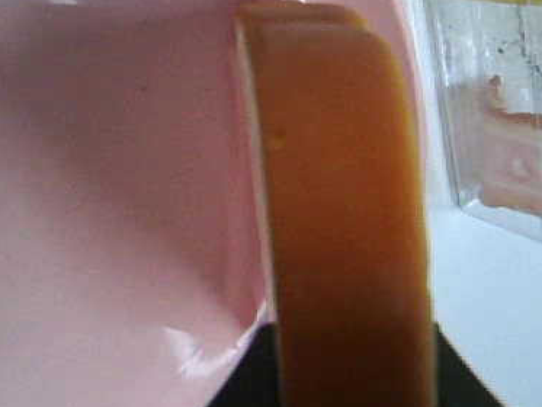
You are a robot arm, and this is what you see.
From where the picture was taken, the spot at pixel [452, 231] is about 12.1 inches away.
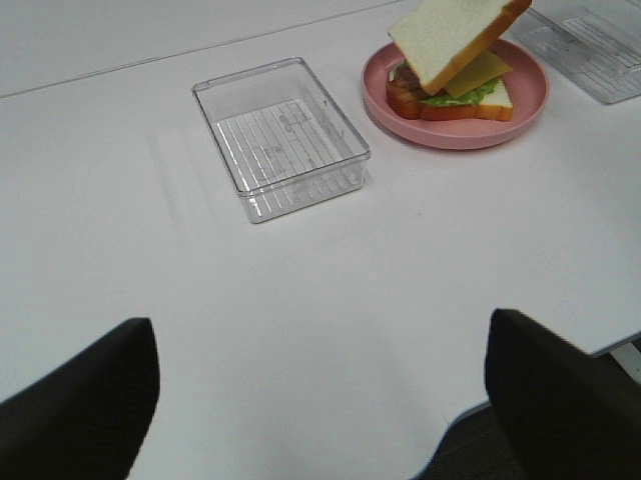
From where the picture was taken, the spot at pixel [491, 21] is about 18.6 inches away.
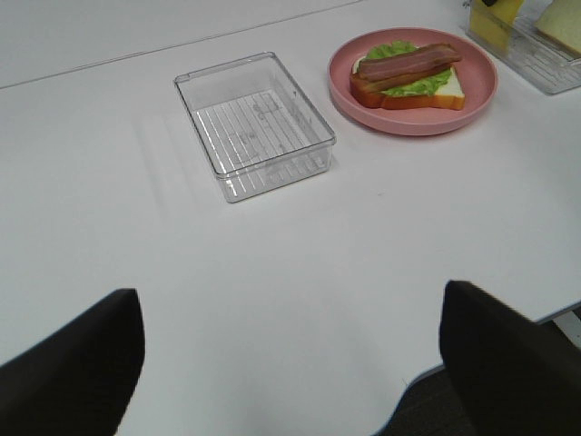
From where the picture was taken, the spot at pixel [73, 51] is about 27.2 inches away.
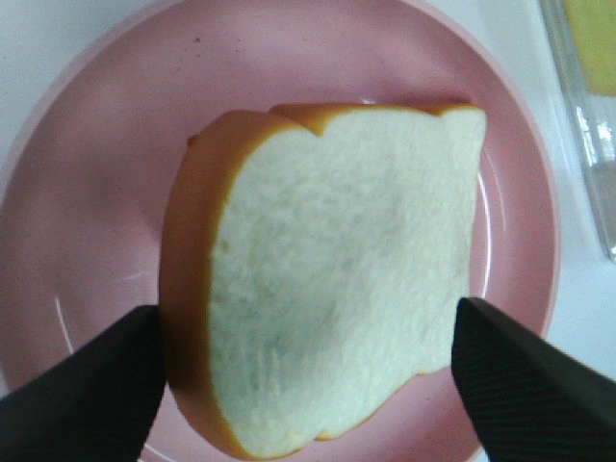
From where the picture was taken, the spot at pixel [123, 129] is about 6.2 inches away.
